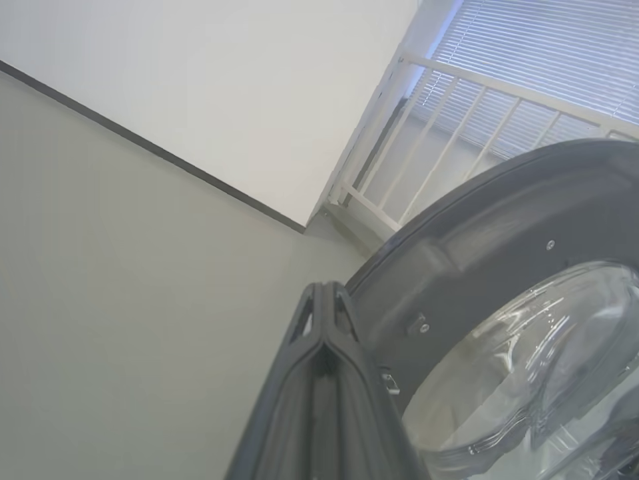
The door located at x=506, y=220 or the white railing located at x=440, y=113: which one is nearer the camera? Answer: The door.
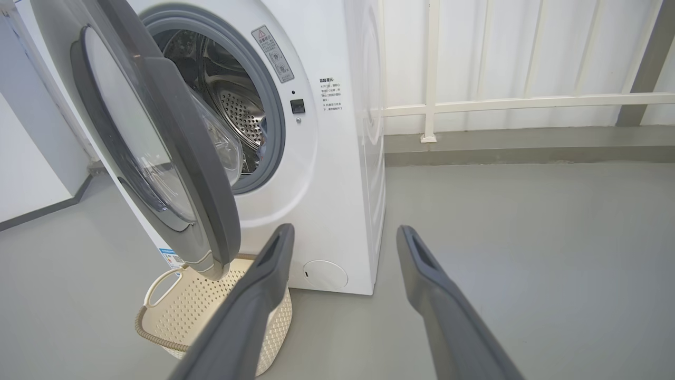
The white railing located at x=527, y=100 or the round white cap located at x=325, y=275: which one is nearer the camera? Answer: The round white cap.
